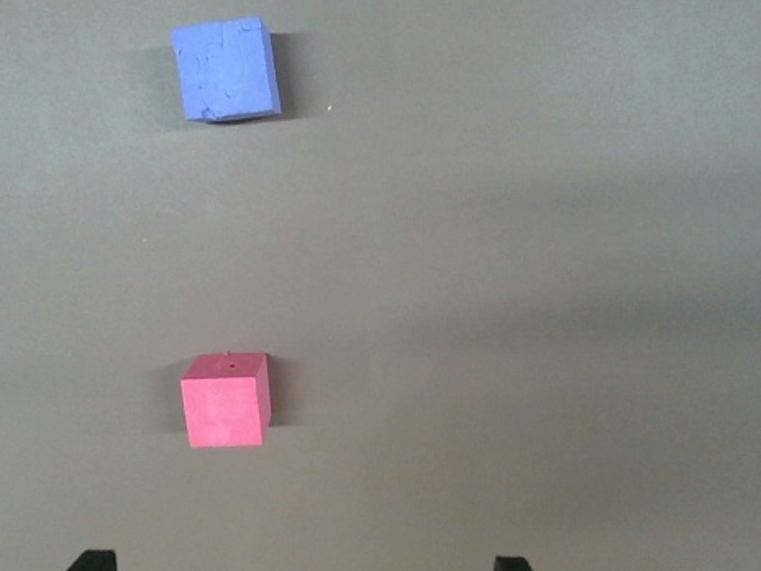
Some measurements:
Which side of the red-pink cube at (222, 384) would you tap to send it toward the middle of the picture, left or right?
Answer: left
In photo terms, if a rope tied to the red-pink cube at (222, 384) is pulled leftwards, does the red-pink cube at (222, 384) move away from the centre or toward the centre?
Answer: away from the centre
